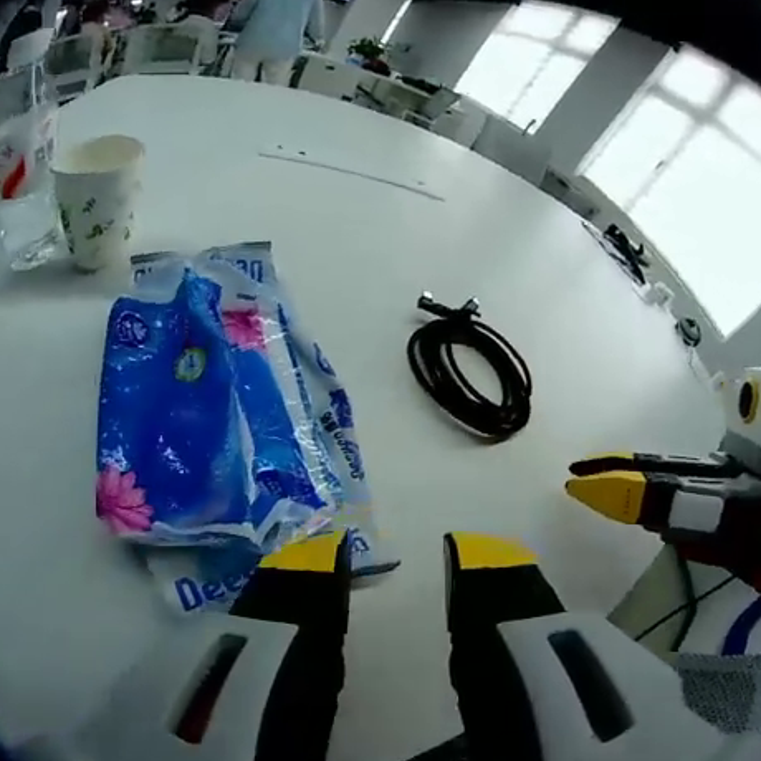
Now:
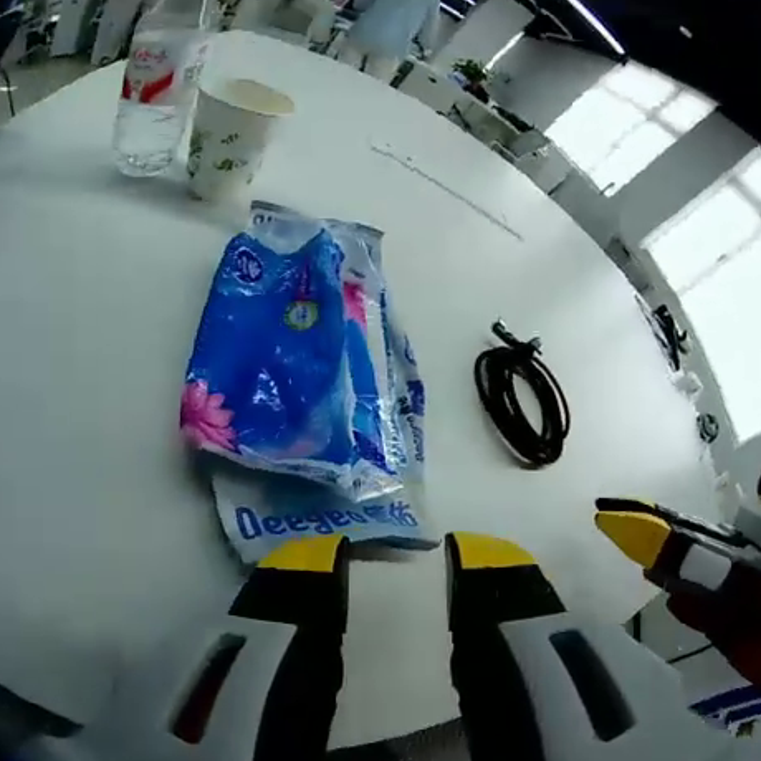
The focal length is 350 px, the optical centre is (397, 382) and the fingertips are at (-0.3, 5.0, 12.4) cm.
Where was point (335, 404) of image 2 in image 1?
[230, 455]
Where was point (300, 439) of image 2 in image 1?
[209, 500]
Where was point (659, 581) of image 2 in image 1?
[657, 531]
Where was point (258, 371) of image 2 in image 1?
[157, 439]
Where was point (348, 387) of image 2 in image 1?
[243, 432]
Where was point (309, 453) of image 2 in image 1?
[213, 516]
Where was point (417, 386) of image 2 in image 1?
[340, 396]
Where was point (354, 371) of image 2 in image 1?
[255, 406]
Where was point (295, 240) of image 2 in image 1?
[173, 286]
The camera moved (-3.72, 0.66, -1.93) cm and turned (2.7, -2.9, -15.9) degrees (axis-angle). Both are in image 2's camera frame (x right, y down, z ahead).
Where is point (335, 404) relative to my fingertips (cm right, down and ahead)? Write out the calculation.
In image 1: (230, 455)
Lens distortion: too large to triangulate
Estimated depth ≈ 14.2 cm
Right of the camera = (x − centre x) × depth ÷ focal length = (335 − 397) × 14.2 ÷ 350 = -2.5 cm
Down from the camera = (y − centre y) × depth ÷ focal length = (404 − 382) × 14.2 ÷ 350 = 0.9 cm
From the fingertips = (right, down, depth) − fingertips = (-2.5, 0.9, 14.2) − (-0.3, 5.0, 12.4) = (-2.2, -4.1, 1.8) cm
Between the fingers? no
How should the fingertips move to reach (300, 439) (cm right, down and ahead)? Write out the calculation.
In image 1: (209, 500)
Lens distortion: too large to triangulate
Estimated depth ≈ 13.2 cm
Right of the camera ≈ -3.8 cm
Down from the camera ≈ 2.2 cm
From the fingertips = (right, down, depth) − fingertips = (-3.8, 2.2, 13.2) − (-0.3, 5.0, 12.4) = (-3.5, -2.8, 0.8) cm
Between the fingers? no
